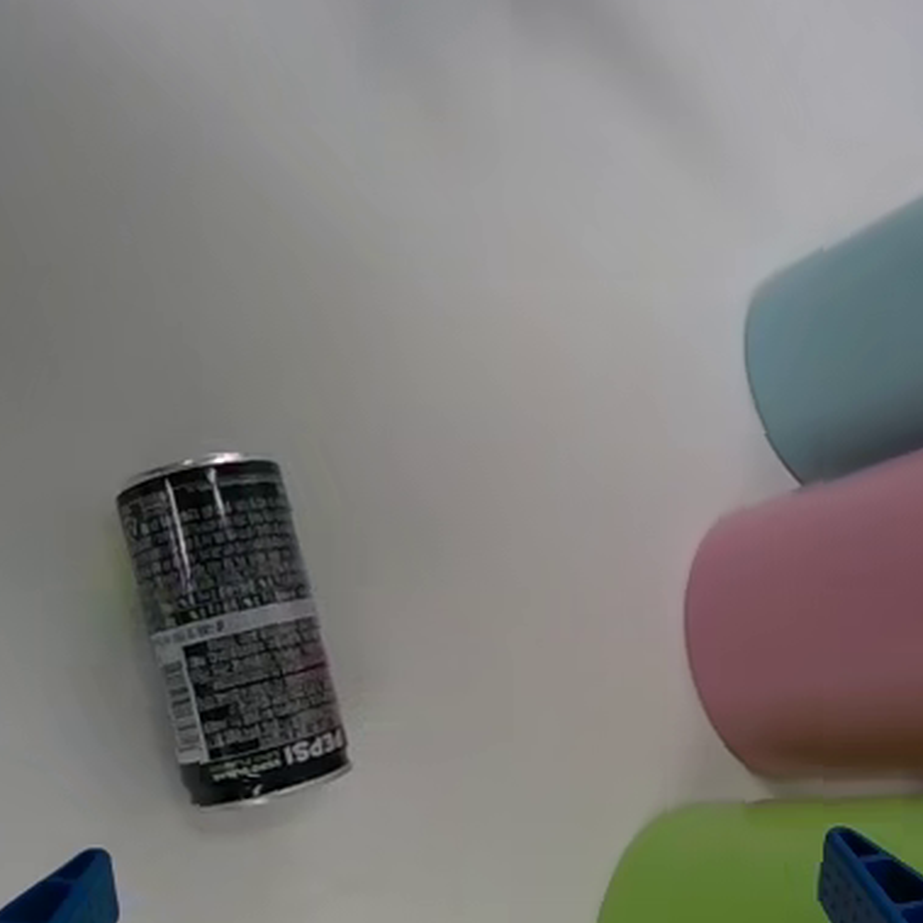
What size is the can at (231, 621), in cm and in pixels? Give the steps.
True size ≈ 10.3 cm
Endpoints: (193, 462), (273, 796)
Size in pixels = √((273 - 193)² + (796 - 462)²) = 343 px
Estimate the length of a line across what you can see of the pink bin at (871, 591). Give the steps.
True size ≈ 13.8 cm
Endpoints: (870, 470), (873, 772)
Size in pixels = √((873 - 870)² + (772 - 470)²) = 302 px
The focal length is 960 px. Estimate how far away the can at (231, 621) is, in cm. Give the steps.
Depth = focal length × true size / size in pixels = 960 × 10.3 / 343 = 28.8 cm
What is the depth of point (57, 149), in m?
0.325
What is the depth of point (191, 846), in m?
0.314
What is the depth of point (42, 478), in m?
0.305
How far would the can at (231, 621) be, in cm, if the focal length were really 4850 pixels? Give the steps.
Depth = focal length × true size / size in pixels = 4850 × 10.3 / 343 = 145.6 cm
